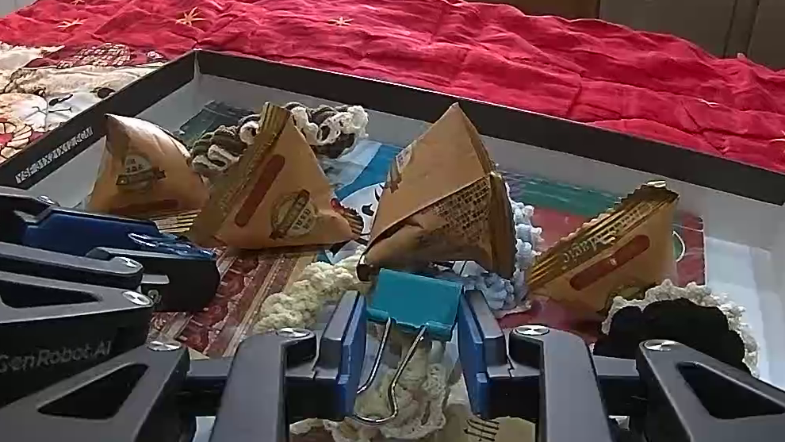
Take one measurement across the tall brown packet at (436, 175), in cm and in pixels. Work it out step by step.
Real size ≈ 4.4 cm
Endpoints: (436, 122), (437, 260)
Apparent size = √((437 - 436)² + (260 - 122)²) = 138 px
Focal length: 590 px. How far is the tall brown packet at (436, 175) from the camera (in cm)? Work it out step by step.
Distance from the camera = focal length · real size / apparent size = 590 · 4.4 / 138 = 18.8 cm
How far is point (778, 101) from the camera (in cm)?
39.3
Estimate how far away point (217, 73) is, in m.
0.31
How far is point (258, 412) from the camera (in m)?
0.07
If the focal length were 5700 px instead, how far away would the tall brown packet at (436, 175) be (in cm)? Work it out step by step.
Distance from the camera = focal length · real size / apparent size = 5700 · 4.4 / 138 = 181.7 cm
